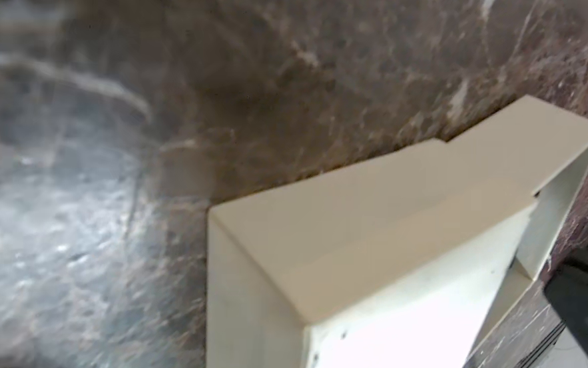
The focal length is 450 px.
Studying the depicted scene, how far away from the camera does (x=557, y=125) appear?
149 mm

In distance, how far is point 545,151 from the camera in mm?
136

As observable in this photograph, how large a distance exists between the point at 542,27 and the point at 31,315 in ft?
0.56

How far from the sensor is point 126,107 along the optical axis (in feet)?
0.24

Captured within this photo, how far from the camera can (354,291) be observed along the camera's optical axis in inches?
3.14

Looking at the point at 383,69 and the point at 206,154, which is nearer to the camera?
the point at 206,154

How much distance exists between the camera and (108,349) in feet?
0.31

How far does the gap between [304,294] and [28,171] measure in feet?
0.15

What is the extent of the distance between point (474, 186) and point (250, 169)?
60mm

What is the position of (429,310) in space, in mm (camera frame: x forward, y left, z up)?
(101, -32, -28)

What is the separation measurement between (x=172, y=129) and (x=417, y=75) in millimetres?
70

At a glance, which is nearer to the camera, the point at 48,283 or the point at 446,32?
the point at 48,283

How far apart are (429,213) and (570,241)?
34.5 centimetres

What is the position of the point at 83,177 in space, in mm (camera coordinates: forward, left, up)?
(76, 34, 1)

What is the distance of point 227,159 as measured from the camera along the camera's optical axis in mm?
93

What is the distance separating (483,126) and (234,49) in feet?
0.33

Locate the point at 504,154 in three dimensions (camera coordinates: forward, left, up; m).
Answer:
(0.134, -0.065, 0.008)

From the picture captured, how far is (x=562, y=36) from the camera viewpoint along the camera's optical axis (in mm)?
170

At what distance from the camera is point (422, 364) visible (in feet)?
0.38

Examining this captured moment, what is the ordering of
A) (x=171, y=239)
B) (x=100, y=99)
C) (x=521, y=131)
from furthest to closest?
(x=521, y=131) → (x=171, y=239) → (x=100, y=99)

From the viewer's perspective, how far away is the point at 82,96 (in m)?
0.07

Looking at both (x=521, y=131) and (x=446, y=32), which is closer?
(x=446, y=32)

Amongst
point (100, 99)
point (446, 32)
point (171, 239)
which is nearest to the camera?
point (100, 99)
